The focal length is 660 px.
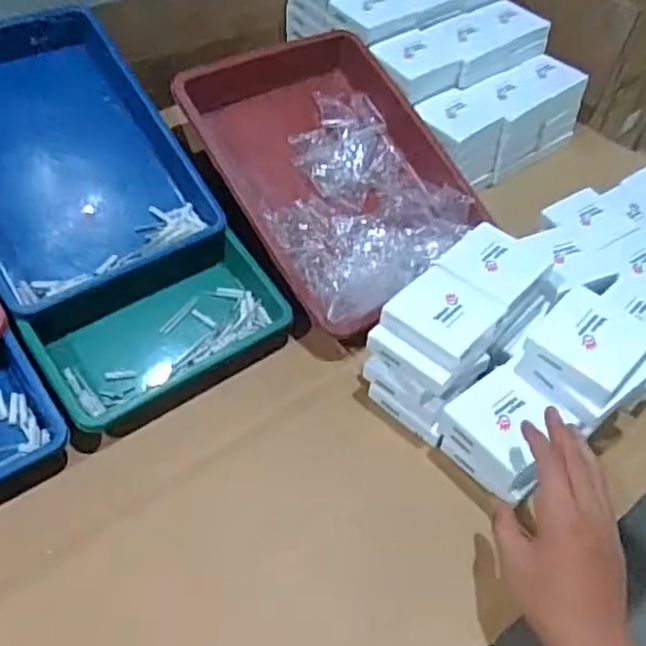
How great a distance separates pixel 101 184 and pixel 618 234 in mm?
605

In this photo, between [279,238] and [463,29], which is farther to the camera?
[463,29]

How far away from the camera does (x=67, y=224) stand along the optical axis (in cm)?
71.4

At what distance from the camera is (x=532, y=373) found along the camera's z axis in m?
0.608

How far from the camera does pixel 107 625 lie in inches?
21.38

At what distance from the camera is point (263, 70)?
802 mm

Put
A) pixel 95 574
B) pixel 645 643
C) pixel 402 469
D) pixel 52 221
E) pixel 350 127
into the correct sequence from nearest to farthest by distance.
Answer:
1. pixel 95 574
2. pixel 402 469
3. pixel 52 221
4. pixel 350 127
5. pixel 645 643

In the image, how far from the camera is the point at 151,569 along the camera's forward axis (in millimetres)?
575

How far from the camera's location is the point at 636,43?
162.3 cm

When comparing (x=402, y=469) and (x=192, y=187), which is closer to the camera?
(x=402, y=469)

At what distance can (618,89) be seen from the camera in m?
1.693

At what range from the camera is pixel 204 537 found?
59.7 cm

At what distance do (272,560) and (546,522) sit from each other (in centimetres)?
24.5

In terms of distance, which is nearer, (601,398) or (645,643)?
(601,398)

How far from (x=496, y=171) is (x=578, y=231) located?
0.561ft

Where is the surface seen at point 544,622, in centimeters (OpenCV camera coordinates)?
(15.1, 20.5, 45.3)

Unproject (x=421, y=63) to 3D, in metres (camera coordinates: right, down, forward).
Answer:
(0.122, -0.321, 0.820)

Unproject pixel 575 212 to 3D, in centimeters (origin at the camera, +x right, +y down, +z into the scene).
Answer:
(30.4, -13.3, 79.9)

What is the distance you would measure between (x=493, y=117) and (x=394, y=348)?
0.381m

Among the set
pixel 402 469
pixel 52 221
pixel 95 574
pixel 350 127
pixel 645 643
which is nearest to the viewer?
pixel 95 574

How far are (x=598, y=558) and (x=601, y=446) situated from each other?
210 mm

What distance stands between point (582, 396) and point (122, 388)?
42.5 centimetres

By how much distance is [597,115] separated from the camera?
1720 millimetres
